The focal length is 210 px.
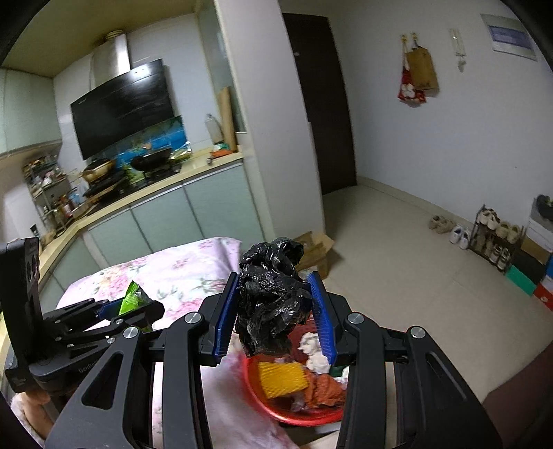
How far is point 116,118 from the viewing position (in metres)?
1.099

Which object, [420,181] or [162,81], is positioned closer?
[162,81]

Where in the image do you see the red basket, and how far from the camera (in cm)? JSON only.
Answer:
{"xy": [266, 397], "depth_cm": 24.0}

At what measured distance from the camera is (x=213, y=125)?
4.759ft

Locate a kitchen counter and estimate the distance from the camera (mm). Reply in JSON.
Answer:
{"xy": [156, 187], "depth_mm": 1076}

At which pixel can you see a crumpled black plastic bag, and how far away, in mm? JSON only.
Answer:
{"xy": [271, 304], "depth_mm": 100}

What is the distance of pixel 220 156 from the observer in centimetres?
120.3

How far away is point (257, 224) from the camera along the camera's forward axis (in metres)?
1.435

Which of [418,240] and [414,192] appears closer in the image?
[418,240]

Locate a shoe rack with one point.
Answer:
[494, 238]

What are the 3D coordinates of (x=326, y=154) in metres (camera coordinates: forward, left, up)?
(2.087, -0.546, 0.755)

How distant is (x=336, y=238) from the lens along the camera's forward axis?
1.570m

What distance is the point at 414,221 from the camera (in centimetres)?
150.8

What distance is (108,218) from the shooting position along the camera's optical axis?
39.54 inches

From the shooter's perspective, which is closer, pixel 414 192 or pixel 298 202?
pixel 298 202

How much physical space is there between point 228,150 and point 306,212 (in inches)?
23.88

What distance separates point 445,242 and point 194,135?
2112 mm

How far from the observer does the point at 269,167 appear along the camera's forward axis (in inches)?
39.88

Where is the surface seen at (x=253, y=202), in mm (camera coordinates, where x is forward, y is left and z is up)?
(1352, 134, 153)

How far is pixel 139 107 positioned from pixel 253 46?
99.9cm

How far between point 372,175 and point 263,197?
158.1 centimetres
